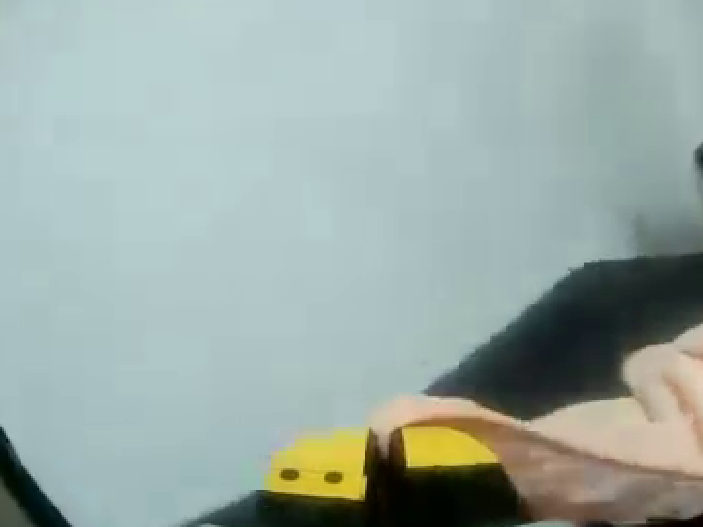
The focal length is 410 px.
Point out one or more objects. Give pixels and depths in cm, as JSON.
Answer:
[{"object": "wall", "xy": [288, 123], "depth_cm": 67.9}]

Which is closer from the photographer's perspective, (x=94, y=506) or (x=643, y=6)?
(x=94, y=506)

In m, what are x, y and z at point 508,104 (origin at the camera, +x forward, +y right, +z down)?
(0.759, 0.320, -0.325)

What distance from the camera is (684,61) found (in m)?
0.888

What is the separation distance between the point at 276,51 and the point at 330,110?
0.501ft

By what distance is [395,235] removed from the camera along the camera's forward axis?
72.0 cm

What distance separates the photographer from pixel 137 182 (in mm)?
631

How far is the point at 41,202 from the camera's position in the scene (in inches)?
23.33

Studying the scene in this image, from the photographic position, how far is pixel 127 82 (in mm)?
617

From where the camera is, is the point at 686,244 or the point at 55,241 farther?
the point at 686,244

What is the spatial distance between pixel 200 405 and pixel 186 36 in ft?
2.170

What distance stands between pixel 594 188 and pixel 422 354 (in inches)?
21.20

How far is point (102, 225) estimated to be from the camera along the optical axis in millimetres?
621

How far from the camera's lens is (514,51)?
29.89 inches

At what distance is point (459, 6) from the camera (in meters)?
0.732

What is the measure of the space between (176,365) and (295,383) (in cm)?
20.9

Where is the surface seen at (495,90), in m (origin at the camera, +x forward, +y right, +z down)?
(0.752, 0.290, -0.350)

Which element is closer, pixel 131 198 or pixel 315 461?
pixel 315 461
